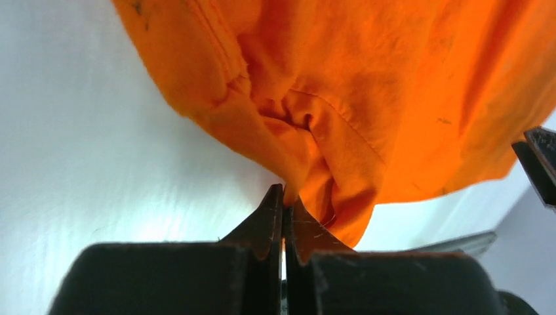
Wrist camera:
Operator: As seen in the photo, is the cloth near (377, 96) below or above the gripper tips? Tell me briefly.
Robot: The cloth near (377, 96) appears above the gripper tips in the photo.
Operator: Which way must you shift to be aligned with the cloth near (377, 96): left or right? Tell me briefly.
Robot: From the hand's current position, the cloth near (377, 96) is to the right.
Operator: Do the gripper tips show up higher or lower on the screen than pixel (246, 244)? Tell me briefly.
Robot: In the picture, the gripper tips appear higher than pixel (246, 244).
